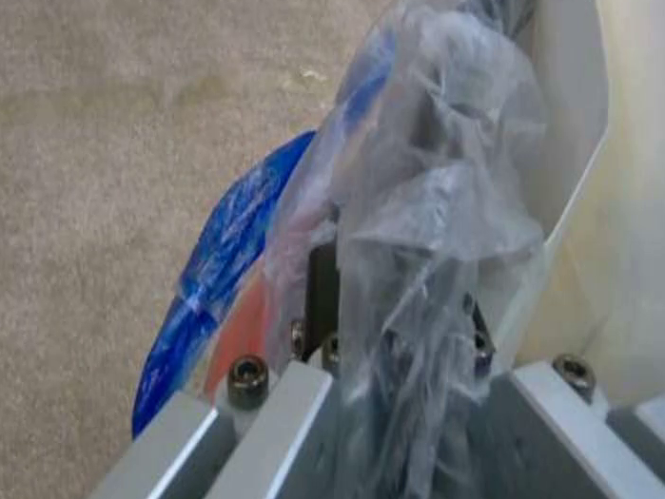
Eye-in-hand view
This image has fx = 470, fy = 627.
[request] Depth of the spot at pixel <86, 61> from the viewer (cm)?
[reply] 57.6 cm.
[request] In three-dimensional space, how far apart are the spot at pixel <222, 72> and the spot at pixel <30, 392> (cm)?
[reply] 41.1 cm.
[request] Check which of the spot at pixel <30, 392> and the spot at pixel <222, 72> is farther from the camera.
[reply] The spot at pixel <222, 72>.
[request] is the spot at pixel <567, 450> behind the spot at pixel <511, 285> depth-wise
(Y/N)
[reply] N.
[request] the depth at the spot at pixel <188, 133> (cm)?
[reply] 57.3 cm.
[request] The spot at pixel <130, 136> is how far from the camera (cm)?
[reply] 53.9 cm.
